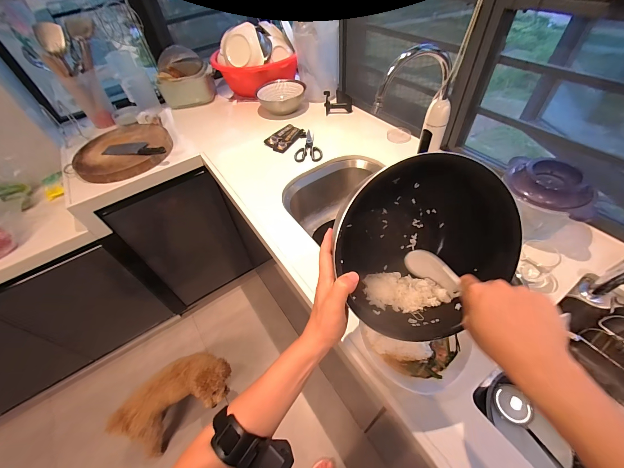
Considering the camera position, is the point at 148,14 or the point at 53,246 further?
the point at 148,14

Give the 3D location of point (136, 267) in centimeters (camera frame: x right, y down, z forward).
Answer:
(-78.9, 14.9, 121.7)

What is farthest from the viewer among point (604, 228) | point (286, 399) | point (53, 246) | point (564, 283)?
point (53, 246)

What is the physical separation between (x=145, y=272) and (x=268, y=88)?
1.01 m

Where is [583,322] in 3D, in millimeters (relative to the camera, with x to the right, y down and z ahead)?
(600, 194, 599)

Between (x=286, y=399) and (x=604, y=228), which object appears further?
(x=604, y=228)

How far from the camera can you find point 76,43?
3.395 ft

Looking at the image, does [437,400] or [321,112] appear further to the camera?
[321,112]

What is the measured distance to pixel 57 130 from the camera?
3.889ft

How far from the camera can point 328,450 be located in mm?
1163

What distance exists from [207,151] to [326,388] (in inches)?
52.67

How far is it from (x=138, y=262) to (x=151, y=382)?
504 millimetres

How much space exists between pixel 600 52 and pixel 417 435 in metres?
1.55

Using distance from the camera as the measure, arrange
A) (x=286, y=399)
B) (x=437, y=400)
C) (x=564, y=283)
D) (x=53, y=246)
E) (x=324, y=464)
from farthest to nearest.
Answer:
(x=324, y=464) → (x=53, y=246) → (x=564, y=283) → (x=437, y=400) → (x=286, y=399)

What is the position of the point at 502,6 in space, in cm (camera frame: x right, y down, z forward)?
(43.2, -51.5, 61.4)

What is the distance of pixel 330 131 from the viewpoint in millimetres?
1141

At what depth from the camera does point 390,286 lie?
41.8cm

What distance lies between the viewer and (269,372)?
13.23 inches

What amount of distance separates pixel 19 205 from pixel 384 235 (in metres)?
1.28

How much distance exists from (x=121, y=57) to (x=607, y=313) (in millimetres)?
2136

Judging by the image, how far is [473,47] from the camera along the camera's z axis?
69.7 centimetres

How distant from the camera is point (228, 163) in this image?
1528 millimetres

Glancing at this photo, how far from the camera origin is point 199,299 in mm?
1617
